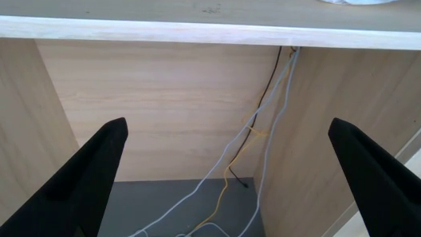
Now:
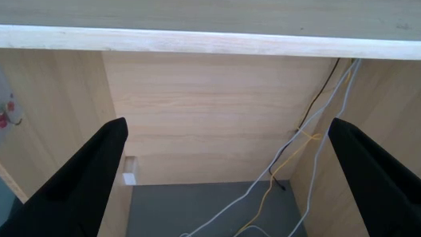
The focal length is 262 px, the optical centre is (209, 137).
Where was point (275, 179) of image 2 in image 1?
[236, 176]
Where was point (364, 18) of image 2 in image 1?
[174, 0]
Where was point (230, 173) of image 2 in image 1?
[190, 170]
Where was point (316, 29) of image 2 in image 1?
[102, 10]
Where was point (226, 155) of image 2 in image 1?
[183, 151]
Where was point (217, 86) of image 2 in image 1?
[161, 82]
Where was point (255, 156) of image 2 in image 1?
[213, 153]
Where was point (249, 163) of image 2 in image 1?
[207, 160]
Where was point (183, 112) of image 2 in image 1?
[131, 108]
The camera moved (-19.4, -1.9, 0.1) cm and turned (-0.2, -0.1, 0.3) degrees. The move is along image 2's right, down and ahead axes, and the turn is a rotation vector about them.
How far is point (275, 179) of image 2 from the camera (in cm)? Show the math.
Match in image 1: (236, 176)
Lens distortion: small
Without the rotation = (236, 176) rotated by (0.2, 0.1, -0.3) degrees = (237, 175)
Disparity in x = 237 - 275 = -38 px
Pixels from centre = 237 - 209 = 28 px
Depth = (focal length * move right - pixels from centre * move ahead) / disparity = (262 * (-19.4) - 28 * 0.1) / (-38) = (-5082.8 - 2.8) / (-38) = -5085.6 / (-38) = 133.8 cm
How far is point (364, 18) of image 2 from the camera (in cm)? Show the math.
Match in image 1: (174, 0)
Lens distortion: small
Without the rotation = (174, 0) rotated by (0.2, 0.1, -0.3) degrees = (174, -1)
Disparity in x = 174 - 364 = -190 px
Pixels from centre = 174 - 209 = -35 px
Depth = (focal length * move right - pixels from centre * move ahead) / disparity = (262 * (-19.4) - (-35) * 0.1) / (-190) = (-5082.8 - (-3.5)) / (-190) = -5079.3 / (-190) = 26.7 cm
